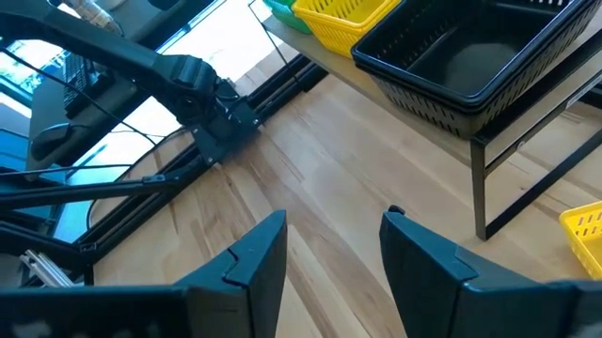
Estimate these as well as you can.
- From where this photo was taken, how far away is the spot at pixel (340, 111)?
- ~52.5 centimetres.
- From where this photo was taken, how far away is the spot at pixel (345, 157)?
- ~46.5 centimetres.
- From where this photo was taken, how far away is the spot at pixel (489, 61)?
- ~25.4 centimetres.
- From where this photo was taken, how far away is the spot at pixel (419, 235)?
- ~8.2 centimetres.
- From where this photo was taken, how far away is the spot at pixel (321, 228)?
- ~41.4 centimetres.
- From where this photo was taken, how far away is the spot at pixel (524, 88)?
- ~19.5 centimetres.
